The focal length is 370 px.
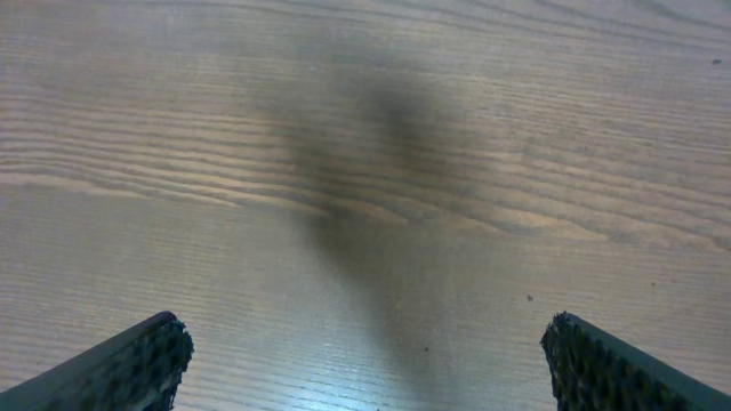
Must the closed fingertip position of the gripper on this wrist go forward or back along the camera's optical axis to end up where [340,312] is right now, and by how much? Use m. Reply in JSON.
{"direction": "forward", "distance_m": 0.181}

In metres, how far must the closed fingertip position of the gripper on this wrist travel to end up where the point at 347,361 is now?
0.189

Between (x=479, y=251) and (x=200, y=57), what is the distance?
0.982 feet

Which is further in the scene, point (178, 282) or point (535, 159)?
point (535, 159)

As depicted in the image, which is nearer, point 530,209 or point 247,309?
point 247,309

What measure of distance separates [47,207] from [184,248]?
0.123m

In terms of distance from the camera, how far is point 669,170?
12.02 inches

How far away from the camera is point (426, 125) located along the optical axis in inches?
12.51

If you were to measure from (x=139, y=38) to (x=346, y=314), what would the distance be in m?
0.318

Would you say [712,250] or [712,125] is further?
[712,125]

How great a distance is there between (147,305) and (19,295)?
0.329 ft

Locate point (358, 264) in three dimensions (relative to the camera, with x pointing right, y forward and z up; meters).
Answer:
(-0.008, 0.286, -0.045)

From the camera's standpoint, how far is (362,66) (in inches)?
13.16

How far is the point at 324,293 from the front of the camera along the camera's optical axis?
11.02 inches

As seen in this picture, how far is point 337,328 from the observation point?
27.3cm

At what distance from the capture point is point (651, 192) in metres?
0.300

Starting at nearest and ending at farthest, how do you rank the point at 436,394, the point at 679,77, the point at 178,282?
1. the point at 436,394
2. the point at 178,282
3. the point at 679,77

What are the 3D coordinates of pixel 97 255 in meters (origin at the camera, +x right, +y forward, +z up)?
(-0.213, 0.289, -0.039)

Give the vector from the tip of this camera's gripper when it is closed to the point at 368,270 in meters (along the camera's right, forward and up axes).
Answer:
(0.001, 0.189, -0.016)

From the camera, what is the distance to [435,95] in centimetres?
32.6

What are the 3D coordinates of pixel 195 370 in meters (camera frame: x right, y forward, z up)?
(-0.125, 0.266, -0.119)

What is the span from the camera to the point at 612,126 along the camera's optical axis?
317 mm

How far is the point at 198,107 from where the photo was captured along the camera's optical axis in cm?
32.4

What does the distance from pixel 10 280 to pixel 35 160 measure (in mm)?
100

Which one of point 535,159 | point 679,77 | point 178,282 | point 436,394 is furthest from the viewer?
point 679,77

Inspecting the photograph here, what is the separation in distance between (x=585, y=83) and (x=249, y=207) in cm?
31.1

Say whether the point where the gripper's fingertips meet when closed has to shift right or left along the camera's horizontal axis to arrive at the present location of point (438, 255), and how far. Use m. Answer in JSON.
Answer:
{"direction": "right", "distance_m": 0.055}
